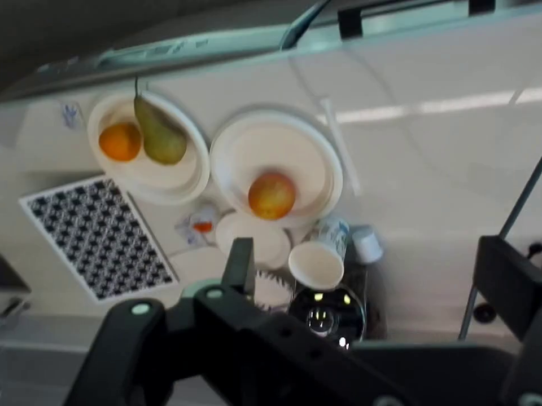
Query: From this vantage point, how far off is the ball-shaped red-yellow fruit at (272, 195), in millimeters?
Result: 661
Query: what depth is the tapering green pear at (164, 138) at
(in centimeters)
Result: 68.8
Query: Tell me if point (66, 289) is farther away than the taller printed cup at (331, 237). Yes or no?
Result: Yes
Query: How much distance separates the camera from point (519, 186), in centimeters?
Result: 59.7
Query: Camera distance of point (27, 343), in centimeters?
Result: 125.5
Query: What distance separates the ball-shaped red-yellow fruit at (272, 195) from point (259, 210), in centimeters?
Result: 3.9
